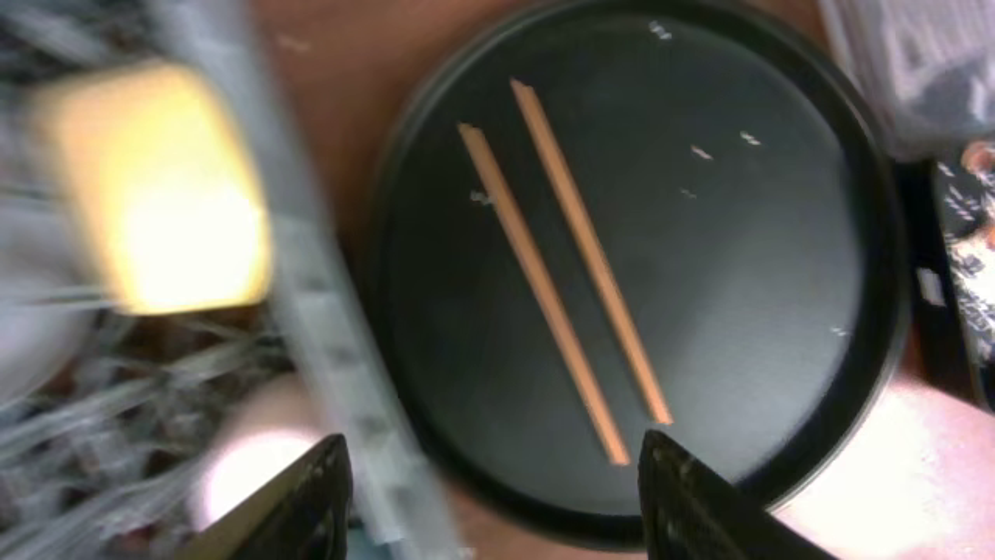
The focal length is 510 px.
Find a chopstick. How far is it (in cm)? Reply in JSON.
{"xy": [516, 231], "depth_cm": 32.9}
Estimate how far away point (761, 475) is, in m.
0.348
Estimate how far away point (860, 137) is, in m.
0.336
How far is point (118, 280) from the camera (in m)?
0.201
